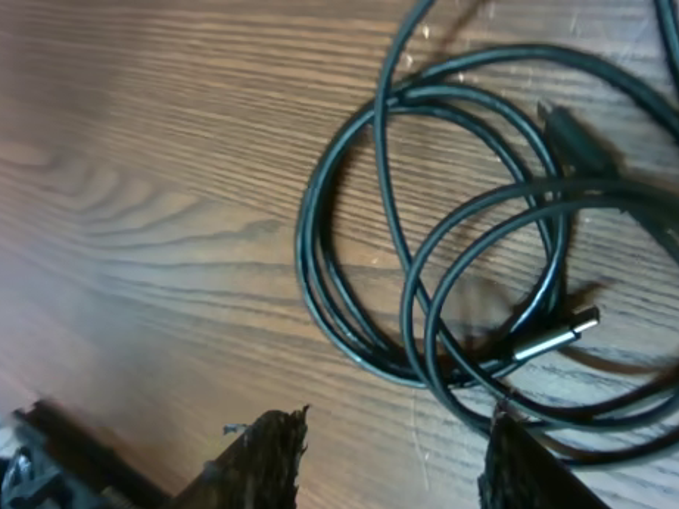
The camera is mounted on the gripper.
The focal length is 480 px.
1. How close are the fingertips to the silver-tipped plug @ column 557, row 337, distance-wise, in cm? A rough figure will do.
8 cm
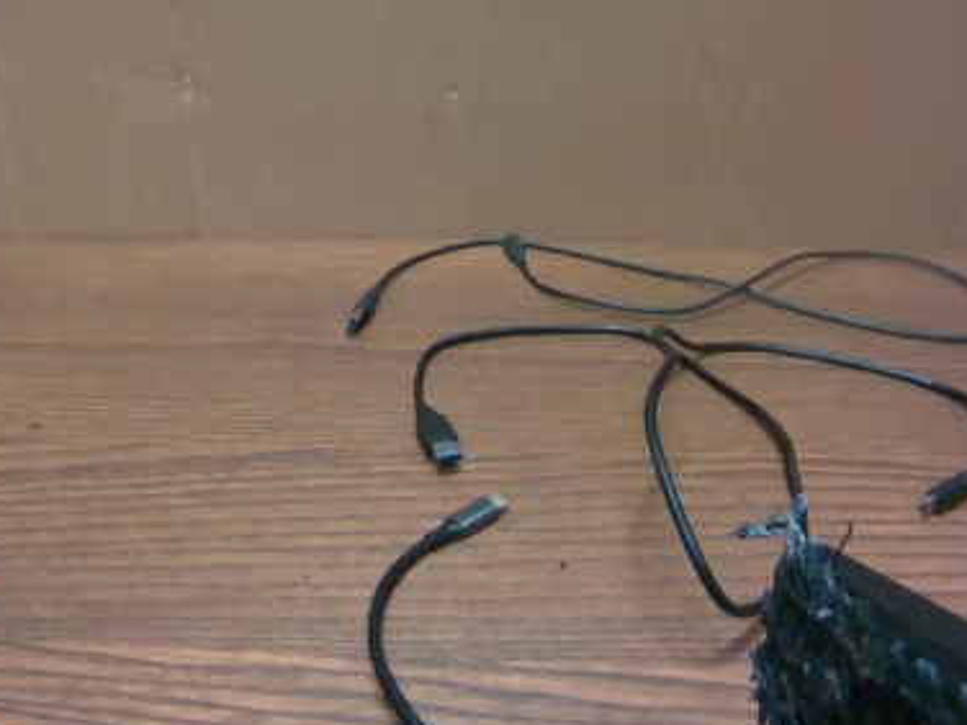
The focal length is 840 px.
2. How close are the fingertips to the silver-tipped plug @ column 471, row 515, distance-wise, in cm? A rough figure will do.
28 cm
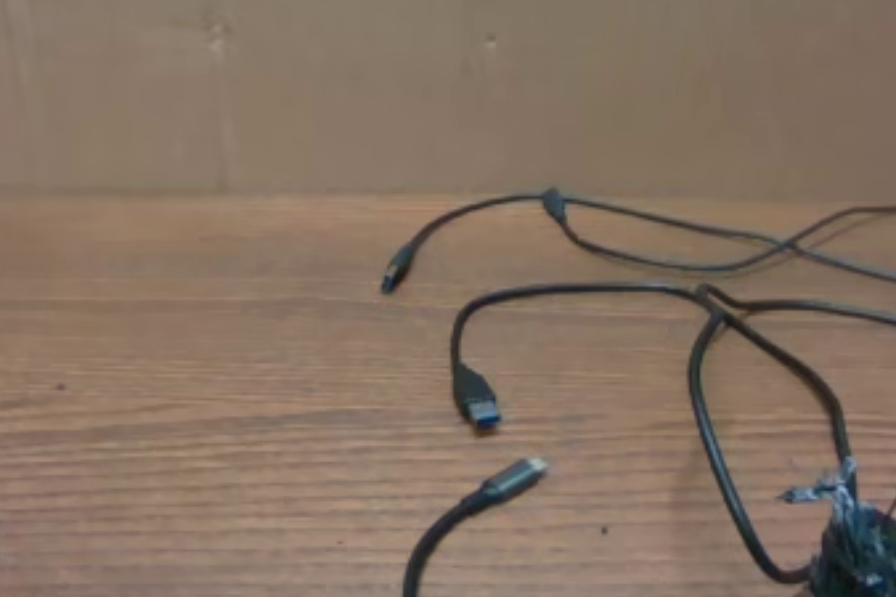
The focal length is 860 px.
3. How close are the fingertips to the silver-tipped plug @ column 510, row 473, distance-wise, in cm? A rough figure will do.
28 cm
